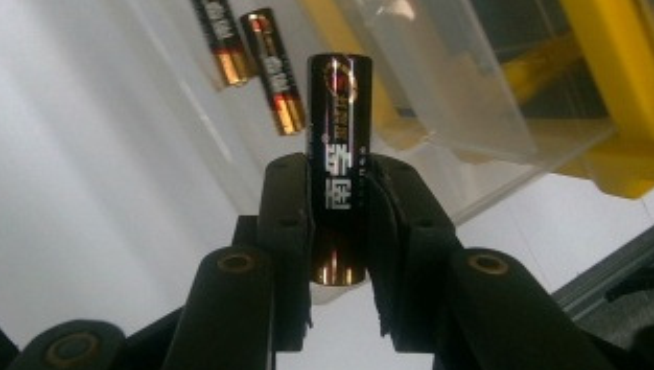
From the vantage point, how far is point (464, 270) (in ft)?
0.237

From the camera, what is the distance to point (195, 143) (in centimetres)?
29.9

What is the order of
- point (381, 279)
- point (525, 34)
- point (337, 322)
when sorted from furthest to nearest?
point (337, 322)
point (525, 34)
point (381, 279)

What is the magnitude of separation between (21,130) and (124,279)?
116mm

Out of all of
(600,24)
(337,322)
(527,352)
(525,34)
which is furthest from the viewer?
(337,322)

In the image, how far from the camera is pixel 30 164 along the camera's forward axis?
0.278 metres

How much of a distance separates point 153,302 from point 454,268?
28.3 centimetres

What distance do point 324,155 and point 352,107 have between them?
13 mm

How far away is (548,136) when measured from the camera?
0.151 meters

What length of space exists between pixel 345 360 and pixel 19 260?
240mm

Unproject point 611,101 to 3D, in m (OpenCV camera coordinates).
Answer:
(0.074, -0.022, 0.123)

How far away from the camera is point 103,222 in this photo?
0.964ft

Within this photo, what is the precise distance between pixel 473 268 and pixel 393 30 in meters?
0.136

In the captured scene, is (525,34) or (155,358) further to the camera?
(525,34)

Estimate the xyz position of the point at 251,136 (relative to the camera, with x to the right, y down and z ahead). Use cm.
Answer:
(-5.1, -3.3, 30.7)

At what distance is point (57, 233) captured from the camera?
0.946ft

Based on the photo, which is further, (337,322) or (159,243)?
(337,322)

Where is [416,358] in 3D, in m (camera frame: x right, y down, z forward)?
(0.070, 0.137, 0.363)

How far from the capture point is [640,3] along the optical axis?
10.8 centimetres

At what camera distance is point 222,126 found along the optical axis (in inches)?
11.87

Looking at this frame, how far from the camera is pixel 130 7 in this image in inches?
10.90

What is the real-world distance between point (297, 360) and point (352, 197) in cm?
26.7
